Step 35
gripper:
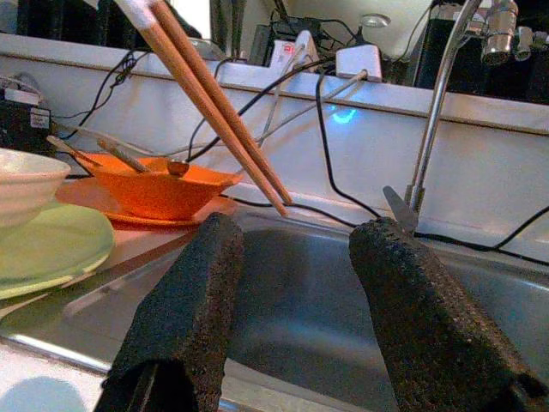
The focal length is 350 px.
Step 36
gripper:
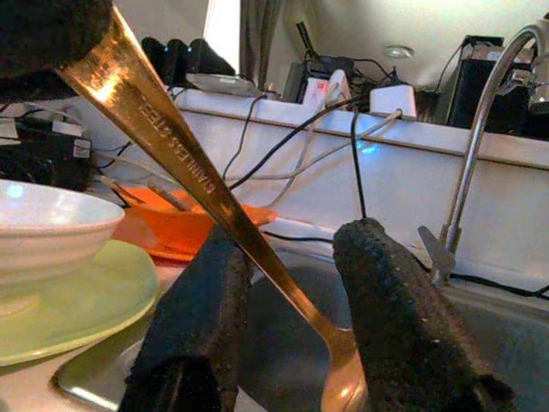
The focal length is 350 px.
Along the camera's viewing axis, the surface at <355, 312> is 3 inches out.
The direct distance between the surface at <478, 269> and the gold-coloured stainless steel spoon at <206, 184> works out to 23 inches.
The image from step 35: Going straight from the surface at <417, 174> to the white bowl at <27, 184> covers 18 inches.
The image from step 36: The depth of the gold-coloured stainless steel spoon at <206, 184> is 3 inches.
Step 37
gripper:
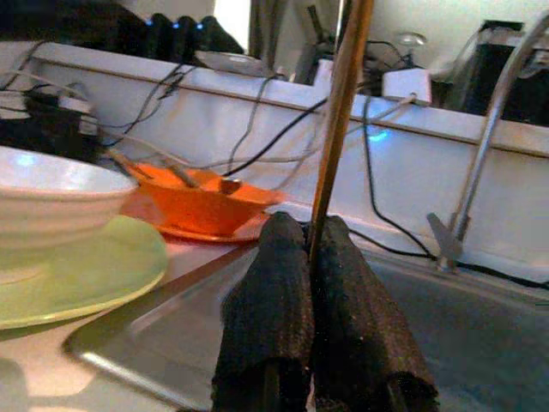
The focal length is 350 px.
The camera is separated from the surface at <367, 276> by 3 inches.
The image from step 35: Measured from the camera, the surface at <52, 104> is 27 inches away.
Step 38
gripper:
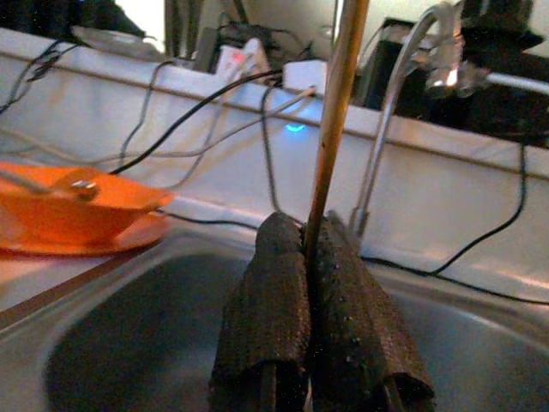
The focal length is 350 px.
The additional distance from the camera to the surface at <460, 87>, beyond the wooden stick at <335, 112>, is 9 inches.
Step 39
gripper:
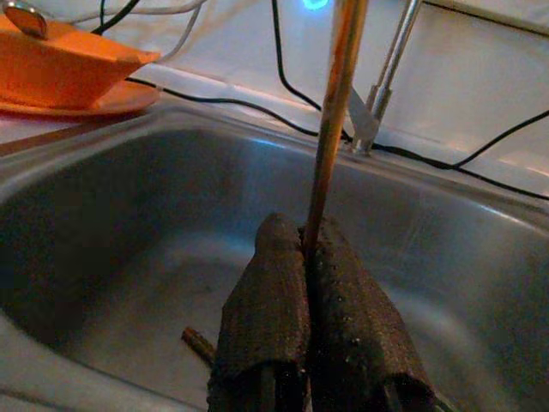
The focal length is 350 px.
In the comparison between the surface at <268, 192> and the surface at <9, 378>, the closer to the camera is the surface at <9, 378>.
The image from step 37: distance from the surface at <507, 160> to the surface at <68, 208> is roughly 23 inches
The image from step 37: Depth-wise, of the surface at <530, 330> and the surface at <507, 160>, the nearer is the surface at <530, 330>.
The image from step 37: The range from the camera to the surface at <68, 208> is 7 inches.
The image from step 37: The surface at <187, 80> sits 25 inches from the camera.
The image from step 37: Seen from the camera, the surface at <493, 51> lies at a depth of 22 inches.
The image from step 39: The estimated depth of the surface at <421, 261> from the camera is 17 inches.
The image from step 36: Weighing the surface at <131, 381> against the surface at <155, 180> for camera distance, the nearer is the surface at <131, 381>.
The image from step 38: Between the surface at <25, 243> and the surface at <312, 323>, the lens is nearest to the surface at <312, 323>.
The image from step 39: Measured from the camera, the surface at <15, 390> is 4 inches away.
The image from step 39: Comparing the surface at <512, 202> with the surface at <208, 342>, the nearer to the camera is the surface at <208, 342>.
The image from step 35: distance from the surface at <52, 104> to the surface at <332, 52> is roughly 22 inches
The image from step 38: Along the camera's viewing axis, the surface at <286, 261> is 3 inches out.
